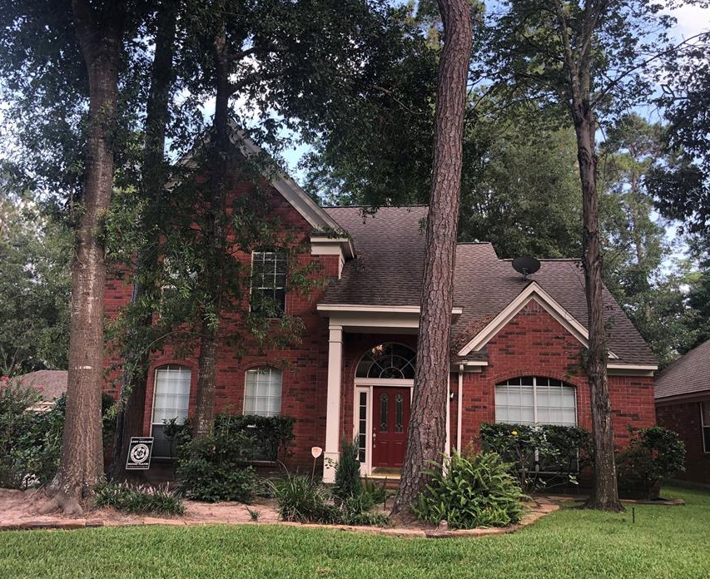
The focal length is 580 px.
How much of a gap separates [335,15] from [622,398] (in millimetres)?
10628

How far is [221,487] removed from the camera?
9.39 m

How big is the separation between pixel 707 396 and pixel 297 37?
51.5 ft

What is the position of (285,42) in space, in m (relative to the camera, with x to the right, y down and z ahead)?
(-1.29, -4.64, 10.93)

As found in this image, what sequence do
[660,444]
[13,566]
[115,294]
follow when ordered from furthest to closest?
[115,294], [660,444], [13,566]

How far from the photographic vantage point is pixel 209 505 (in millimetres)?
8985

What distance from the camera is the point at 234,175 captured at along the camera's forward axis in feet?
37.8

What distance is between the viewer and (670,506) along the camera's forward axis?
37.5ft

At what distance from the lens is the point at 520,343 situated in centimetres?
1422

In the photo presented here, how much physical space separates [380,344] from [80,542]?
29.9 feet

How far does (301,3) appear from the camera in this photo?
11.1 metres

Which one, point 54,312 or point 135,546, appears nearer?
point 135,546

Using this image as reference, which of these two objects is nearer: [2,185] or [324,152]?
[2,185]

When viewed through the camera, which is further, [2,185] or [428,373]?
[2,185]

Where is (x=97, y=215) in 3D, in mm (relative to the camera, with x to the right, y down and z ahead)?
(-3983, -1141, 9048)

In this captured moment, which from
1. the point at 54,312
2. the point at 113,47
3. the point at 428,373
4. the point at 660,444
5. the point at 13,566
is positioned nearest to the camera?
the point at 13,566

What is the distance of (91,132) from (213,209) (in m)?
2.39

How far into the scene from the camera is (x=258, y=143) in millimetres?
11880

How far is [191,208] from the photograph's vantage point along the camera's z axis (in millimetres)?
11052

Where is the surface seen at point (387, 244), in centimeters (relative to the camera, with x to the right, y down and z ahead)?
(94, -129, 1693)

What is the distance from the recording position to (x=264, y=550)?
5.80 metres

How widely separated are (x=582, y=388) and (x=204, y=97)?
35.3ft

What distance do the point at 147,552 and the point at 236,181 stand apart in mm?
7931
